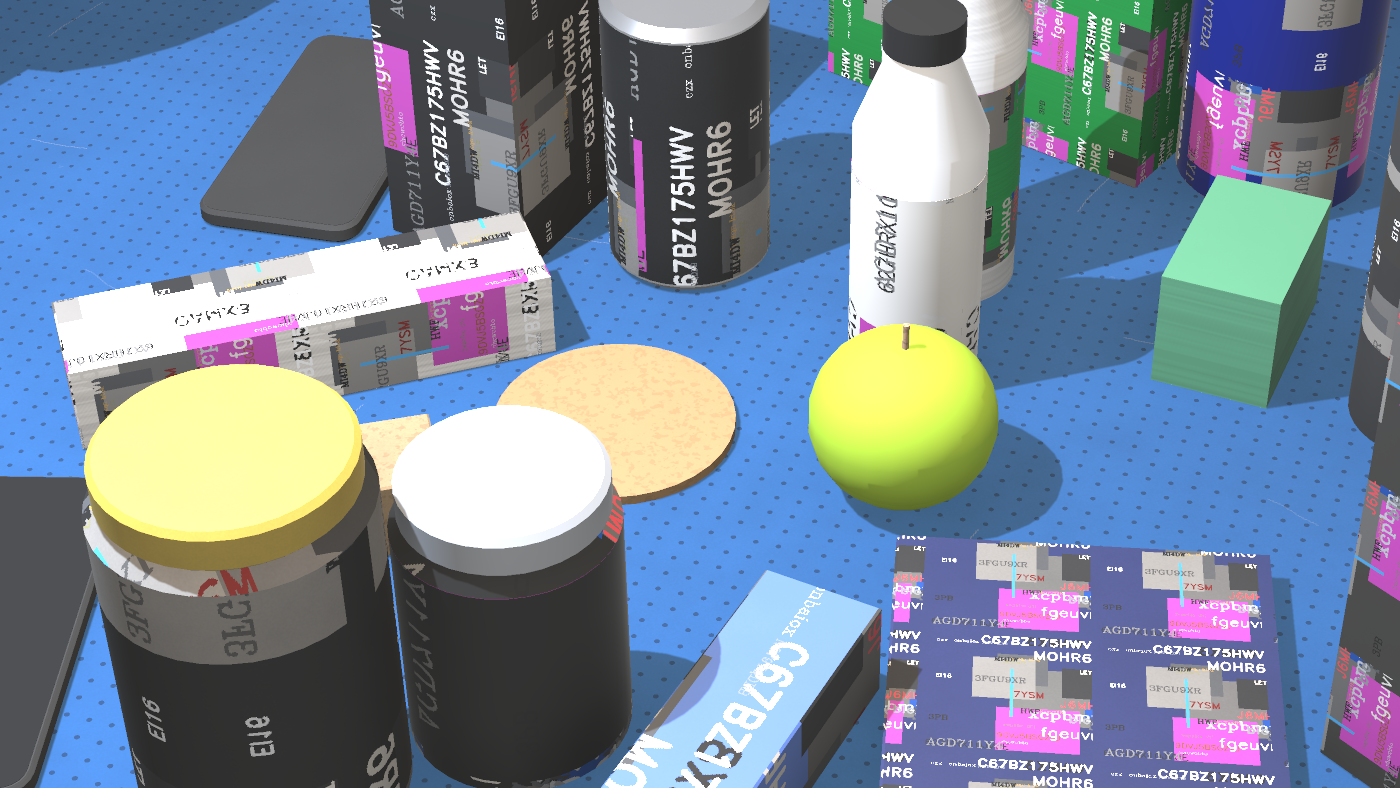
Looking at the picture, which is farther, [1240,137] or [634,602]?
[1240,137]

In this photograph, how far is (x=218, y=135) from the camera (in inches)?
47.38

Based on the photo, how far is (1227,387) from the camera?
3.423 feet

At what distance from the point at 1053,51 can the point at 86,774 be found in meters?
0.505

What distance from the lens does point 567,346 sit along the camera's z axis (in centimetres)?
108.0

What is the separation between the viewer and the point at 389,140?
1.114 meters

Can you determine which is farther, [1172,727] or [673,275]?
[673,275]

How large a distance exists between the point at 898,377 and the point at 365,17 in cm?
42.6

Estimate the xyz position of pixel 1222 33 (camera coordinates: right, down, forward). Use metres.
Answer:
(0.209, -0.144, 1.094)

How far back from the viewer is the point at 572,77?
110.2cm

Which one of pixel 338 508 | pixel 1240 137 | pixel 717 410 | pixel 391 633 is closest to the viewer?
pixel 338 508

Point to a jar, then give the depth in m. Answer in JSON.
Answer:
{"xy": [246, 585], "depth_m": 0.785}

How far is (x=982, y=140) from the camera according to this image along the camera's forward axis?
38.90 inches

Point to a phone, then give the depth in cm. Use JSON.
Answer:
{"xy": [309, 151], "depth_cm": 117.7}

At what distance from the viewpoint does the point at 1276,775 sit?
878 millimetres

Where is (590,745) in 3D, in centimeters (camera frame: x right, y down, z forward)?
(-3.5, 11.4, 88.5)

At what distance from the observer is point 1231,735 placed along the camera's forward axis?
35.11 inches

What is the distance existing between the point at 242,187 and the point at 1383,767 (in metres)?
0.539

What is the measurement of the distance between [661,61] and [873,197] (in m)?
0.103
